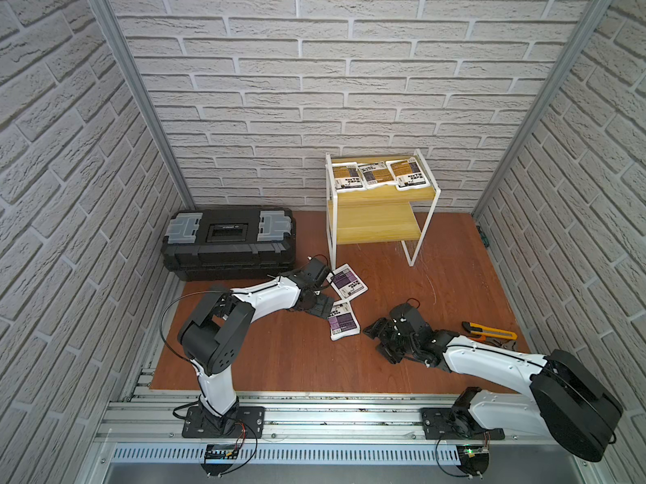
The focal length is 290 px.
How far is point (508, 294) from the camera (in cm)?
106.1
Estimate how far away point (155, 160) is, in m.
0.986
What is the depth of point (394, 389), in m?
0.822
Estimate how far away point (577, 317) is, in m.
0.772
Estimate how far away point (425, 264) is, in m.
1.077
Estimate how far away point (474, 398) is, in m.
0.656
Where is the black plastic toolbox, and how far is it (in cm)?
(198, 243), 90.4 cm
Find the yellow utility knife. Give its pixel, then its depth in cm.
(471, 327), 90.7 cm
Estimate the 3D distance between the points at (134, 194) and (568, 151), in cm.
123.1
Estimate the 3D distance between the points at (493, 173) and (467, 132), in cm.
22.3
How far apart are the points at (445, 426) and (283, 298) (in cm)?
53.7
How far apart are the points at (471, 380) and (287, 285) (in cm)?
60.8
